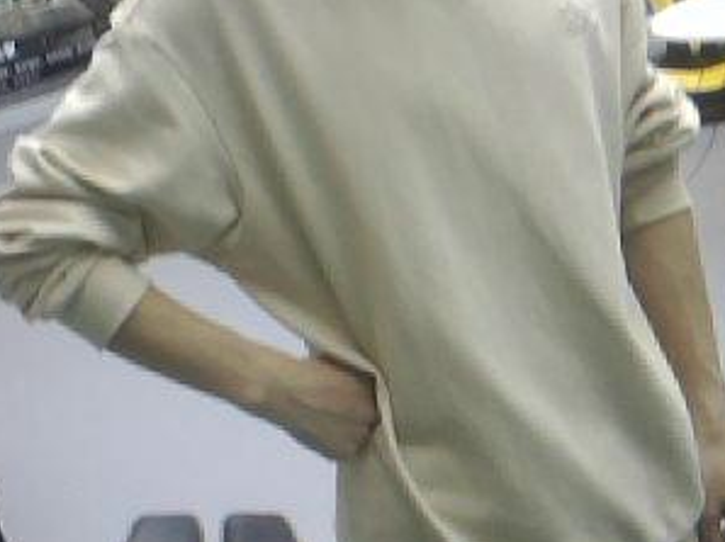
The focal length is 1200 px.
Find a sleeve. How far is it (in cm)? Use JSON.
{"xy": [125, 178], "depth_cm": 92.7}
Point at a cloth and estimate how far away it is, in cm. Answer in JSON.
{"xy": [405, 122], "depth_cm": 89.7}
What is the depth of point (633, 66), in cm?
99.4
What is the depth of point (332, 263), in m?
0.934
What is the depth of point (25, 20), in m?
4.684
